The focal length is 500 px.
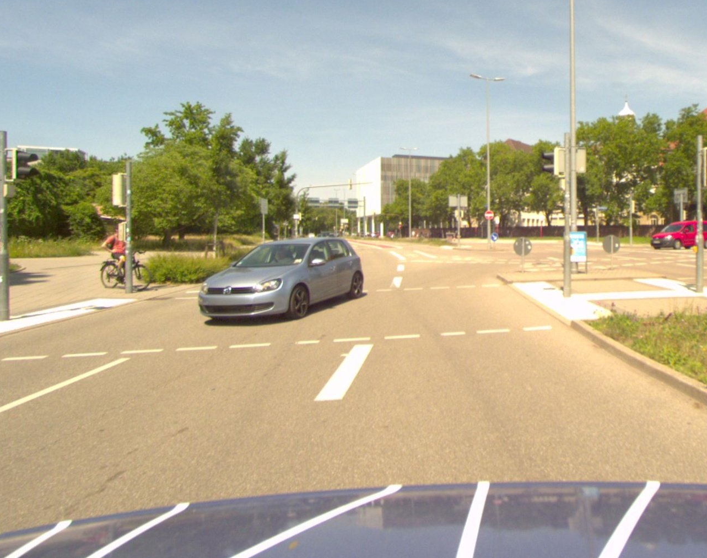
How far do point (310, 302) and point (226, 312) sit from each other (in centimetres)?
144

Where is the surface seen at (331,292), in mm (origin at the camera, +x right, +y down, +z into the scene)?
(-291, 257, 10894)

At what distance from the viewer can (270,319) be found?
9196 millimetres

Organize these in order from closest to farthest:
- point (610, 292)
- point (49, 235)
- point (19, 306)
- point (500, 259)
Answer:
1. point (610, 292)
2. point (19, 306)
3. point (500, 259)
4. point (49, 235)

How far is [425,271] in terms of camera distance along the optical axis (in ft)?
64.5

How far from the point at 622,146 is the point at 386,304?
219 ft

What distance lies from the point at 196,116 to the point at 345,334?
2236 inches

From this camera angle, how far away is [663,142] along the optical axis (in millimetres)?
59941

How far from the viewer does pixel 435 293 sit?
42.6ft

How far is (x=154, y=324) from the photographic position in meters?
11.2

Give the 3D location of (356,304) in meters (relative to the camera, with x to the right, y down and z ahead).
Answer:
(0.23, 0.57, 11.83)

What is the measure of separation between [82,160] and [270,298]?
91182 millimetres

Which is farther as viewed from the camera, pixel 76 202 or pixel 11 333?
pixel 76 202

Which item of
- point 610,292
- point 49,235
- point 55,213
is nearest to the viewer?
point 610,292

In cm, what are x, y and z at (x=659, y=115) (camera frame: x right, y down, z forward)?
(4449, -2357, 6295)

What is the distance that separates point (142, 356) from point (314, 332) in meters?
2.43

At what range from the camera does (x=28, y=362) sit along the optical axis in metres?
8.56

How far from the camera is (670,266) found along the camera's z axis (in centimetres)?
1706

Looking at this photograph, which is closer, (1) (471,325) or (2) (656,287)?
(1) (471,325)

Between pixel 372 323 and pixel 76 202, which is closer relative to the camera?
pixel 372 323

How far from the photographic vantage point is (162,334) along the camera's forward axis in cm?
1000

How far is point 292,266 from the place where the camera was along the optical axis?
11.5 meters

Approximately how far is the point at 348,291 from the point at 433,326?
130 inches
